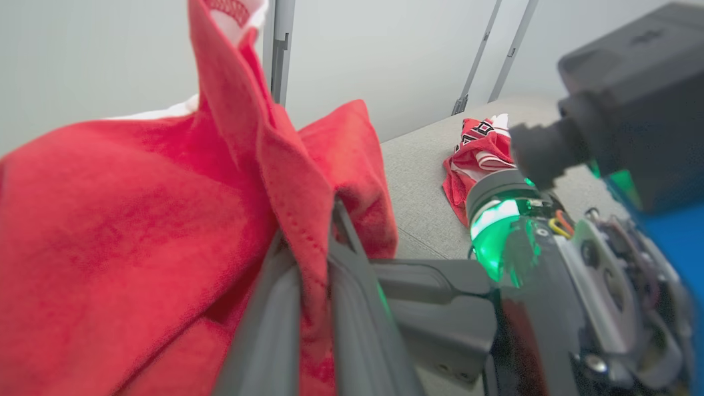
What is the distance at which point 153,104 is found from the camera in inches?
20.47

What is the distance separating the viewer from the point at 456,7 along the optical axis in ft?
3.533

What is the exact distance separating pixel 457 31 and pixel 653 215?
1.298m

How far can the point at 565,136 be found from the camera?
2.99 inches

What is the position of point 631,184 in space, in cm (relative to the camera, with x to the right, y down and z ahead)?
(5.6, -0.3, 6.9)

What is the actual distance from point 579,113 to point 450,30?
1240 millimetres

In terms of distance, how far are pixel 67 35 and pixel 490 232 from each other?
548mm

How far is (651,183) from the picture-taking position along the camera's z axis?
67 millimetres

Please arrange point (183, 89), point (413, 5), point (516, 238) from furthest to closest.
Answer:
point (413, 5) > point (183, 89) > point (516, 238)

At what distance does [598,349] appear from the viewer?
3.69 inches

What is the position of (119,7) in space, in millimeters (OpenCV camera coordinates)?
(-326, -268, 410)

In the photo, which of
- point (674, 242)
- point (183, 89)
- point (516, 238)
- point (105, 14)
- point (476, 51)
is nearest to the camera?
point (674, 242)

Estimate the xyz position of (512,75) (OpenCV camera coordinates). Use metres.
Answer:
(0.647, -0.497, 1.343)

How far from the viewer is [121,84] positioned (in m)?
0.464

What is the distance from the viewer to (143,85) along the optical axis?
1.610 ft

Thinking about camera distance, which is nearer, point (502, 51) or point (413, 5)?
point (413, 5)

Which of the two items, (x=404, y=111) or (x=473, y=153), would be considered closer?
(x=473, y=153)

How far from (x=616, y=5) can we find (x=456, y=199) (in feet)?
3.422

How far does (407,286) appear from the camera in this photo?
0.390ft

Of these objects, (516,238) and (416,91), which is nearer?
(516,238)

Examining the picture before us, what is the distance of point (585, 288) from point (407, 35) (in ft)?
3.302

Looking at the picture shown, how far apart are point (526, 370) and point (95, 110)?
23.51 inches

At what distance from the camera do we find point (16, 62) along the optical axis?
13.94 inches
